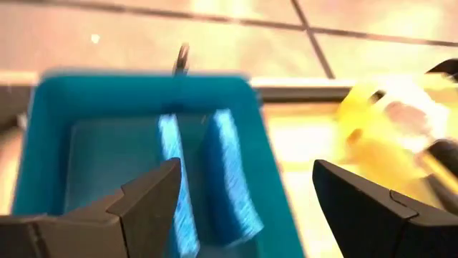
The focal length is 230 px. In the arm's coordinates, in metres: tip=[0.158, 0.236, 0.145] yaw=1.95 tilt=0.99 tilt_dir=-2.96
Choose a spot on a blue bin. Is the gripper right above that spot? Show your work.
Blue bin: at (43, 143)
Spot straight below the gripper: (200, 231)
Offset right in the picture ≈ -0.134 m
Offset up in the picture ≈ 0.047 m
Picture right, in the arm's axes = (cos(yaw), sin(yaw)) = (cos(1.95), sin(1.95)) = (-0.370, 0.929)
Picture up, in the arm's axes = (-sin(yaw), cos(yaw)) = (-0.929, -0.370)
Move = offset right × picture right + offset up × picture up = -0.134 × (-0.370, 0.929) + 0.047 × (-0.929, -0.370) = (0.006, -0.142) m
New position = tip + move = (0.158, 0.236) + (0.006, -0.142) = (0.164, 0.094) m
Distance to move = √(0.006² + (-0.142)²) = 0.142 m
Lined up (within 0.02 m)? 0.142 ≥ 0.02, so no
